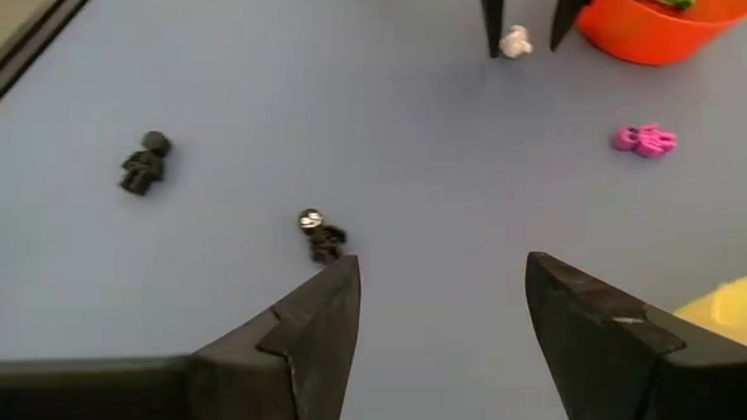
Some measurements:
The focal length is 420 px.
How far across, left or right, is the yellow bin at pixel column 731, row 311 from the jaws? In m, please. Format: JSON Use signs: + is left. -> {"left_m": -0.115}
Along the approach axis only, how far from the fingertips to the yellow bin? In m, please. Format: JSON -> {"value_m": 0.038}
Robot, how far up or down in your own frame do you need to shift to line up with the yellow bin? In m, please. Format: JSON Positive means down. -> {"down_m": 0.036}
